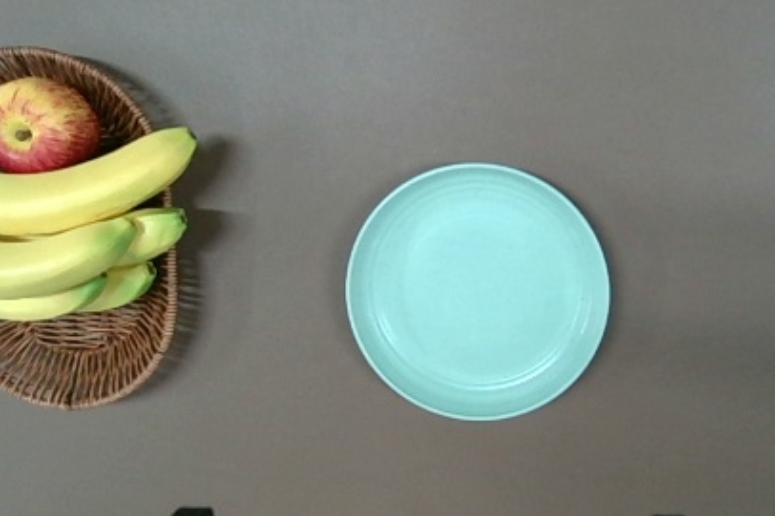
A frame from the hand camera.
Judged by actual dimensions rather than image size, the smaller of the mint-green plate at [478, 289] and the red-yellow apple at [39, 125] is the red-yellow apple.
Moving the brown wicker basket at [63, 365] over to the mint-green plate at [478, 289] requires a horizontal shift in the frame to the right.
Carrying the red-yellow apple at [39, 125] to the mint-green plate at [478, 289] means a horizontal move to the right in the frame.
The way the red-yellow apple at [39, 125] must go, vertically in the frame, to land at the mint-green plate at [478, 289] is down.
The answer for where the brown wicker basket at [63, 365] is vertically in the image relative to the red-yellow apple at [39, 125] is down.
